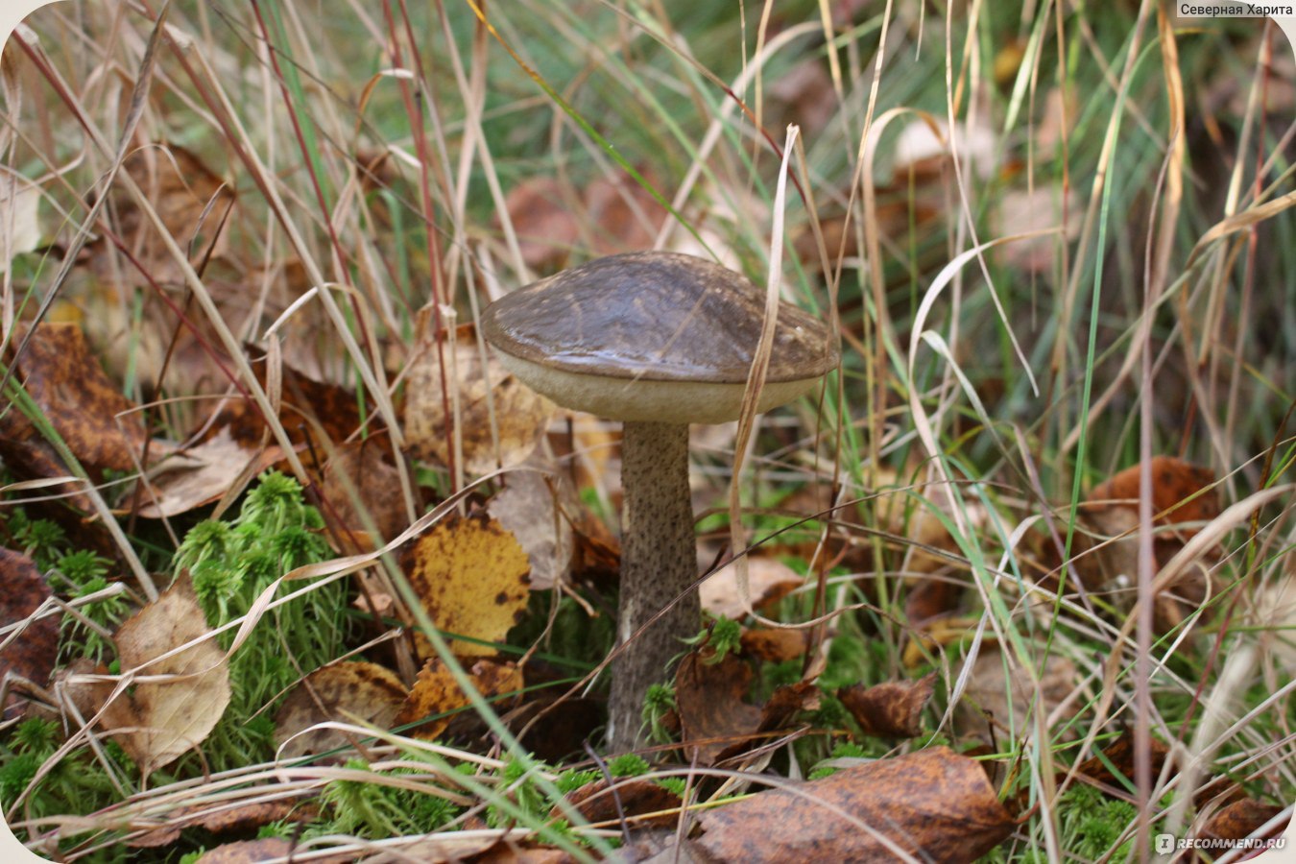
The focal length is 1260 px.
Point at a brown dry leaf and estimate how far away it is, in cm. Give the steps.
Position in the image: (175, 698)
Edge pixels: (149, 774), (180, 579)
Span in pixels = √((180 − 149)² + (774 − 579)²) = 197 px
Actual span ≈ 4.4 cm
Depth = focal length × actual span / span in pixels = 1260 × 4.4 / 197 = 28.1 cm
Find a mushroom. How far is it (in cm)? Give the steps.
Position in the image: (656, 392)
Edge pixels: (636, 741), (652, 252)
Span in pixels = √((652 − 636)² + (741 − 252)²) = 489 px
Actual span ≈ 10.5 cm
Depth = focal length × actual span / span in pixels = 1260 × 10.5 / 489 = 27.1 cm
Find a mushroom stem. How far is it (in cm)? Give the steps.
Position in the image: (652, 569)
Edge pixels: (632, 748), (662, 423)
Span in pixels = √((662 − 632)² + (748 − 423)²) = 326 px
Actual span ≈ 8.0 cm
Depth = focal length × actual span / span in pixels = 1260 × 8.0 / 326 = 30.9 cm
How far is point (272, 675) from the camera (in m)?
0.301
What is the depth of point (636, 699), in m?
0.317
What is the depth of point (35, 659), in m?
0.286
